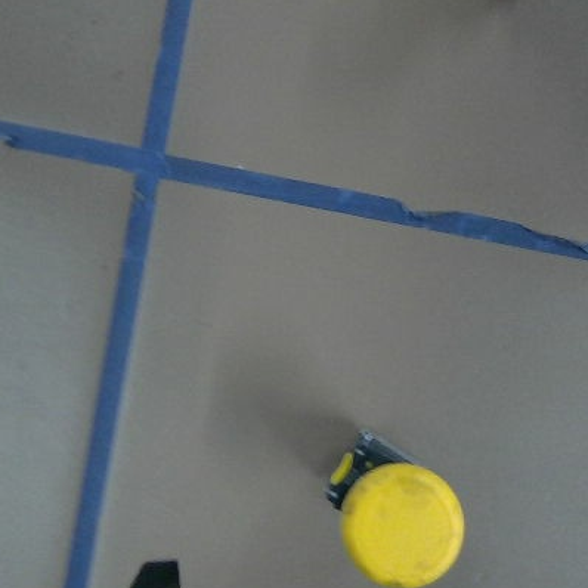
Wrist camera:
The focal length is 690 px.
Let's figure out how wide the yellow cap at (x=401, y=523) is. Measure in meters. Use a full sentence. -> The real-world width of the yellow cap at (x=401, y=523) is close to 0.04 m.
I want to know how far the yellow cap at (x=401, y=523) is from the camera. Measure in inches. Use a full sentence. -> In this image, the depth of the yellow cap at (x=401, y=523) is roughly 9 in.
